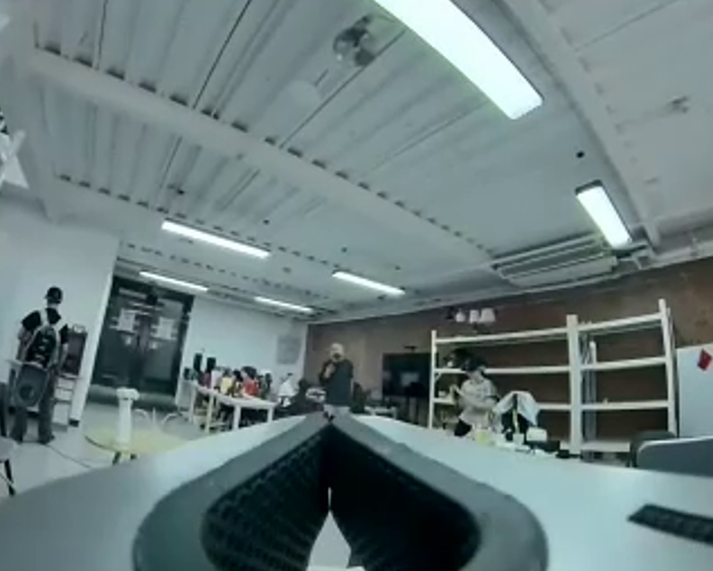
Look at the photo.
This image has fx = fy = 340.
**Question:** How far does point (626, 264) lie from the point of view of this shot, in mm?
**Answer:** It's roughly 3636 millimeters from the lens.

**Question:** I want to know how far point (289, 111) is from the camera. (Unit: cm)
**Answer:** Maybe 214.4 centimeters.

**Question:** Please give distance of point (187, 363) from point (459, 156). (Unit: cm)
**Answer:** 480.6 centimeters

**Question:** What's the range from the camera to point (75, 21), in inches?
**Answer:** Its depth is about 49.6 inches.

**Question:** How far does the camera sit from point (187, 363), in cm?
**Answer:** Somewhere near 494.0 centimeters.

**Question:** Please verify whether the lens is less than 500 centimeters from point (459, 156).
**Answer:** yep

